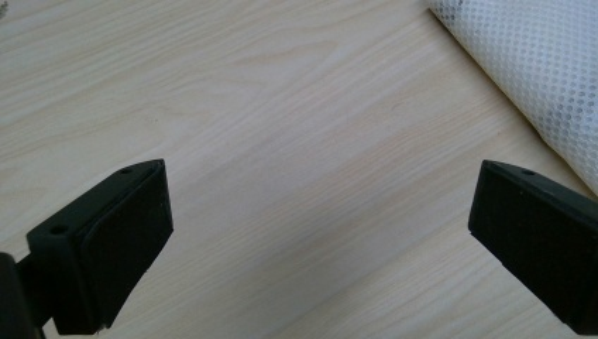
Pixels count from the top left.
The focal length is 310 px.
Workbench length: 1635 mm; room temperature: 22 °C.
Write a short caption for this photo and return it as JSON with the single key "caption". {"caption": "Two black gripper fingers open above a pale wood-grain surface"}
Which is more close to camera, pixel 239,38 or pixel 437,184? pixel 437,184
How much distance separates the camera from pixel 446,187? 17.7 centimetres
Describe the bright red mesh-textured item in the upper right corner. The mesh-textured item in the upper right corner is whitish, not bright red.
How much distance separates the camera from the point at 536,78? 17.8 centimetres
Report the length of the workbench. The workbench is 1635 mm long.
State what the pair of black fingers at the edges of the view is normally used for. They are normally used for grasping and holding objects.
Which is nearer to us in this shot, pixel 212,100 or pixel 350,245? pixel 350,245
